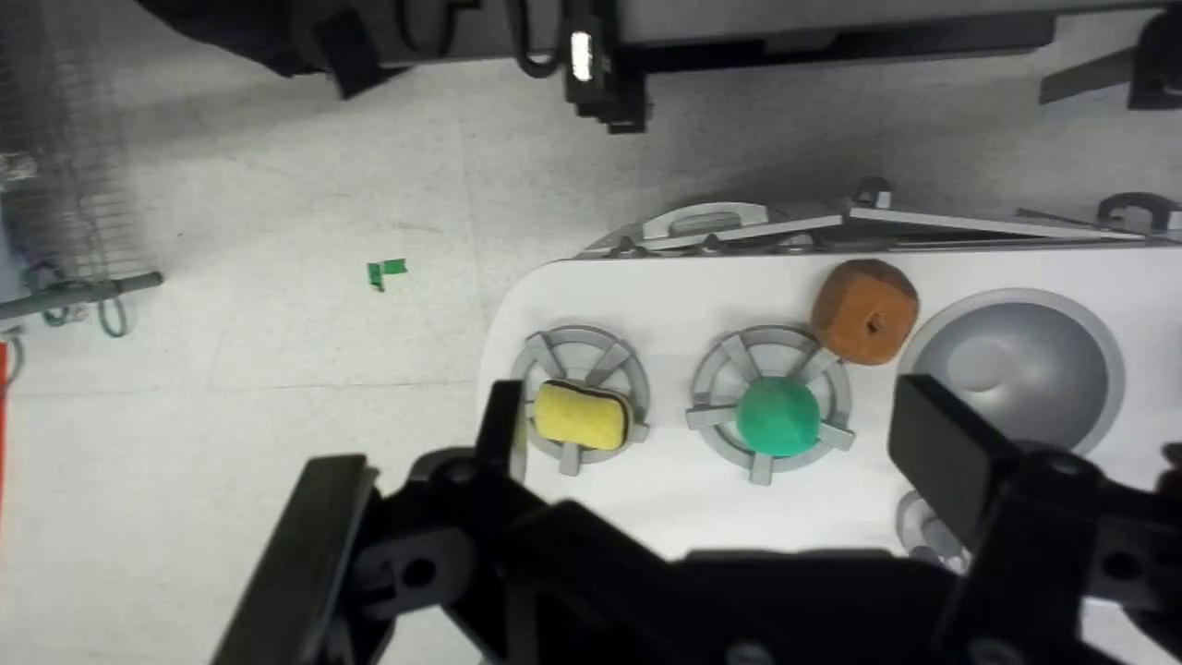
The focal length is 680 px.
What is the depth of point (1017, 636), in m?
0.071
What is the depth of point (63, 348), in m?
1.439
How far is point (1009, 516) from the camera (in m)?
0.095
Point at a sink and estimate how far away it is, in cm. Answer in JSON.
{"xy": [1033, 369], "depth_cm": 55.8}
